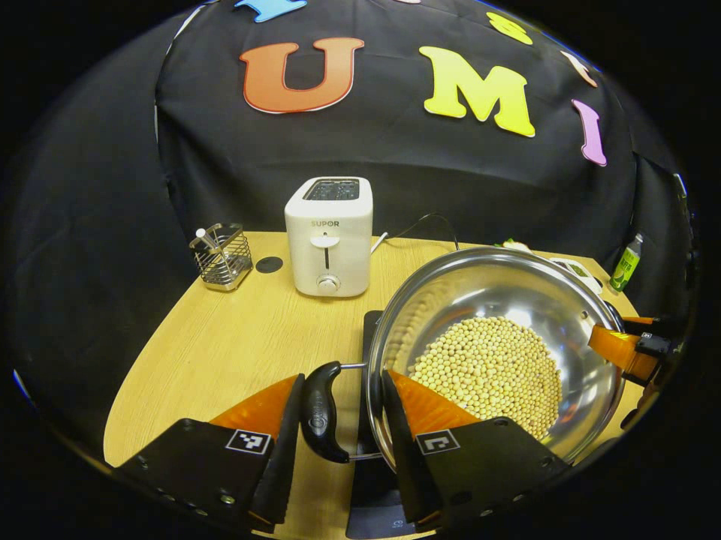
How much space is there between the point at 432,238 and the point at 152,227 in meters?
0.743

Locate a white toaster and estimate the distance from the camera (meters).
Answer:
(329, 234), 0.285 meters

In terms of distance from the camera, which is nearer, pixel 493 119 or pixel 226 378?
pixel 226 378

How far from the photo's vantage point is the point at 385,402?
0.354 feet

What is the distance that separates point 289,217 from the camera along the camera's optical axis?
0.279 m

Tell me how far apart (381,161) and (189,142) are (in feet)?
1.639

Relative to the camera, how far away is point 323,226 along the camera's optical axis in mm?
279

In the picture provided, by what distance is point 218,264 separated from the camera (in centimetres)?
31.6

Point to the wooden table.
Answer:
(224,352)

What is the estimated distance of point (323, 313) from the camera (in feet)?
1.079

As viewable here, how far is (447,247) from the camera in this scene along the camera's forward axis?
53.9cm

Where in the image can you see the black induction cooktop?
(371, 330)

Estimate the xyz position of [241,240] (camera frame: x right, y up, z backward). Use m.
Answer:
(-0.197, 0.057, -0.360)

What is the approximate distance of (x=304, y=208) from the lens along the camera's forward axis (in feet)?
0.909

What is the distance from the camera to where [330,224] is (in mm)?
278

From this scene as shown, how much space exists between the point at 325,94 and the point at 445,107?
0.291m

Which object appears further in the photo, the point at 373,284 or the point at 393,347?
the point at 373,284

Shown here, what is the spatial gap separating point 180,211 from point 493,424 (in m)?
0.735

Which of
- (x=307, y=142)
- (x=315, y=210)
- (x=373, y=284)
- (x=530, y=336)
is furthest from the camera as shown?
(x=307, y=142)

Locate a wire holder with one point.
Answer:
(221,255)

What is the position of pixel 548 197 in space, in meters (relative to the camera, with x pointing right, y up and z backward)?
(0.581, 0.254, -0.536)
